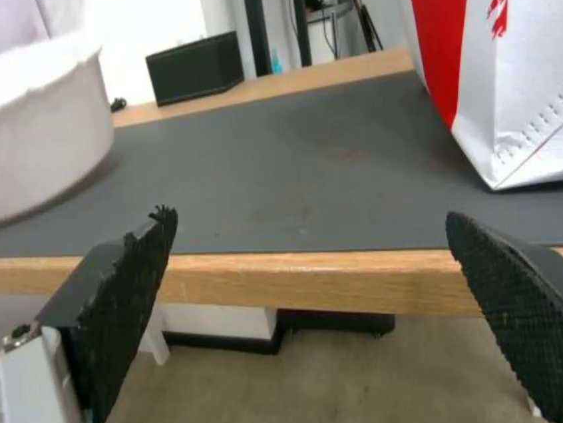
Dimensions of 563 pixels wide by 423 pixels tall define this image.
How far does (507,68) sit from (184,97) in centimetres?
75.6

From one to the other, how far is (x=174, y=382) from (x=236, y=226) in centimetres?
115.8

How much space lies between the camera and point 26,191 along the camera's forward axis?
391 millimetres

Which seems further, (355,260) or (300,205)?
(300,205)

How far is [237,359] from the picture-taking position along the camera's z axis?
125.7 centimetres

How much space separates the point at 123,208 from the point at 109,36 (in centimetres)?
80.0

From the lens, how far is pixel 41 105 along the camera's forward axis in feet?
1.204

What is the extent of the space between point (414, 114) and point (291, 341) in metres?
1.010

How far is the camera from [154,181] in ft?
1.311

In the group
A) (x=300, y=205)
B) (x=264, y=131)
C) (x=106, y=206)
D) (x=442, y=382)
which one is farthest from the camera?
(x=442, y=382)

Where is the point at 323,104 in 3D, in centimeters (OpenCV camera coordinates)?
(6.2, -11.8, 48.3)

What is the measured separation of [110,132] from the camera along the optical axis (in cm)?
45.4

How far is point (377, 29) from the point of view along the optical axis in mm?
2808

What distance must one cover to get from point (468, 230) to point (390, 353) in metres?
1.112

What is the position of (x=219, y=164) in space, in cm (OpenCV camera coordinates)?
(-7.3, -4.2, 39.0)

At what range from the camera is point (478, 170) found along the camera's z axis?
0.212 m

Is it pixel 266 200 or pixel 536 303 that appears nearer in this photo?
pixel 536 303

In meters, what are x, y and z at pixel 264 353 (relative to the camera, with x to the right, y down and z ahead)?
(-0.063, 0.409, 1.243)

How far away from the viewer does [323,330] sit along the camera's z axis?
1.253 m

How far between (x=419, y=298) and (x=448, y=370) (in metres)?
0.997

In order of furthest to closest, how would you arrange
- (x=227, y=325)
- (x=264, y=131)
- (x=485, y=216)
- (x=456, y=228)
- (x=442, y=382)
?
(x=227, y=325) → (x=442, y=382) → (x=264, y=131) → (x=485, y=216) → (x=456, y=228)

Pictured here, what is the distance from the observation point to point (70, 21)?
39.56 inches

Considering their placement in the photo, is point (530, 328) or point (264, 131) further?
point (264, 131)
